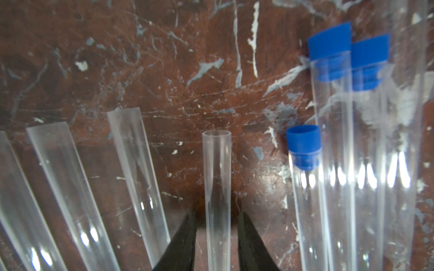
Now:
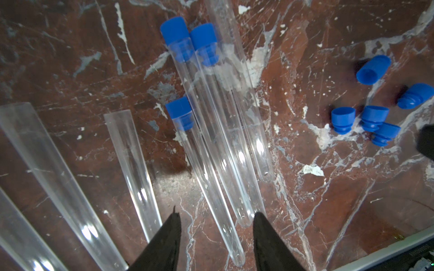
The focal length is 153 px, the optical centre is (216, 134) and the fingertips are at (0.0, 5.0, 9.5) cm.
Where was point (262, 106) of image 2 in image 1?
[409, 153]
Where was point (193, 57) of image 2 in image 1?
[343, 78]
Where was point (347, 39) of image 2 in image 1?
out of view
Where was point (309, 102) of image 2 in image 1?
out of view
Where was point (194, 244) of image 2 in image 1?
out of view
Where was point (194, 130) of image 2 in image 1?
[315, 173]
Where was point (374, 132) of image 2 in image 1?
out of view
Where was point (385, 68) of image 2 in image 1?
out of view
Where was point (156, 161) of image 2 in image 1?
[249, 195]
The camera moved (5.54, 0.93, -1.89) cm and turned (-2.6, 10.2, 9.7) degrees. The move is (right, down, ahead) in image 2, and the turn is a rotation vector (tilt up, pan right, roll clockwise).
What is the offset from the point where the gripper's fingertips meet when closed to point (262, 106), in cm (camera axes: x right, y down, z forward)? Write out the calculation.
In image 1: (409, 153)
Lens distortion: small
Without the rotation = (409, 153) rotated by (2.6, -10.2, -9.7) degrees = (351, 118)
Parallax in x = 351 − 262 = 89 px
Pixels from centre = 351 − 216 = 135 px
Depth = (focal length × move right − pixels from centre × move ahead) / parallax = (153 × 5.54 − 135 × (-1.89)) / 89 = (847.62 − (-255.15)) / 89 = 1102.77 / 89 = 12.4 cm
Right of the camera ≈ 3.8 cm
Down from the camera ≈ -2.1 cm
From the fingertips = (right, down, depth) − fingertips = (3.8, -2.1, 12.4) − (0.0, 5.0, 9.5) = (3.8, -7.1, 2.9) cm
Between the fingers? no
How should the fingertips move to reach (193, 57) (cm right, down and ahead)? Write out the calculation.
In image 1: (343, 78)
Lens distortion: small
Without the rotation = (343, 78) rotated by (2.6, -10.2, -9.7) degrees = (294, 60)
Parallax in x = 294 − 193 = 101 px
Pixels from centre = 294 − 216 = 78 px
Depth = (focal length × move right − pixels from centre × move ahead) / parallax = (153 × 5.54 − 78 × (-1.89)) / 101 = (847.62 − (-147.42)) / 101 = 995.04 / 101 = 9.9 cm
Right of the camera ≈ -1.5 cm
Down from the camera ≈ -4.7 cm
From the fingertips = (right, down, depth) − fingertips = (-1.5, -4.7, 9.9) − (0.0, 5.0, 9.5) = (-1.5, -9.7, 0.4) cm
Between the fingers? no
